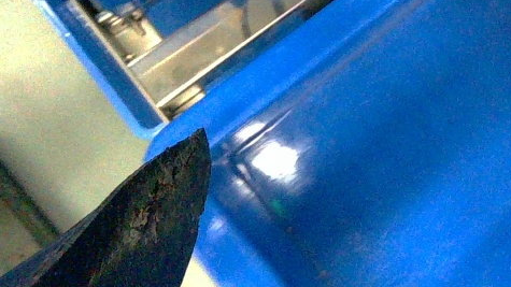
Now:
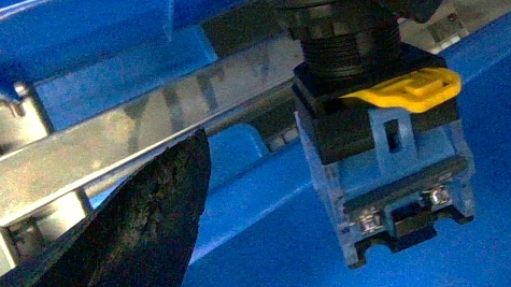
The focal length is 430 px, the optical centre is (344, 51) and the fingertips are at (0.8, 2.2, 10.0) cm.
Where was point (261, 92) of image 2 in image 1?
out of view
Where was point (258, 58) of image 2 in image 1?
out of view
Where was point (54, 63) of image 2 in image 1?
out of view
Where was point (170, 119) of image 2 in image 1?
[272, 5]
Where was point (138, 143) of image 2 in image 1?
[250, 29]
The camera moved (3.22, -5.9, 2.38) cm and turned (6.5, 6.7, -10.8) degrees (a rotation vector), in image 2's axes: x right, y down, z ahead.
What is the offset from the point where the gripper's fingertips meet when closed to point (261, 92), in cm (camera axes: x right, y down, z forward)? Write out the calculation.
Same point in image 1: out of view, so can't triangulate
Depth by eye ≈ 32.8 cm
Right of the camera = (x − centre x) × depth ÷ focal length = (261 − 344) × 32.8 ÷ 430 = -6.3 cm
Down from the camera = (y − centre y) × depth ÷ focal length = (92 − 51) × 32.8 ÷ 430 = 3.1 cm
From the fingertips = (right, down, depth) − fingertips = (-6.3, 3.1, 32.8) − (0.8, 2.2, 10.0) = (-7.1, 0.9, 22.8) cm
Between the fingers? no
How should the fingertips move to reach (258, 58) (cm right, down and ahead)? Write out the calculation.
Same point in image 1: out of view, so can't triangulate
Depth by eye ≈ 33.2 cm
Right of the camera = (x − centre x) × depth ÷ focal length = (258 − 344) × 33.2 ÷ 430 = -6.6 cm
Down from the camera = (y − centre y) × depth ÷ focal length = (58 − 51) × 33.2 ÷ 430 = 0.5 cm
From the fingertips = (right, down, depth) − fingertips = (-6.6, 0.5, 33.2) − (0.8, 2.2, 10.0) = (-7.4, -1.7, 23.2) cm
Between the fingers? no
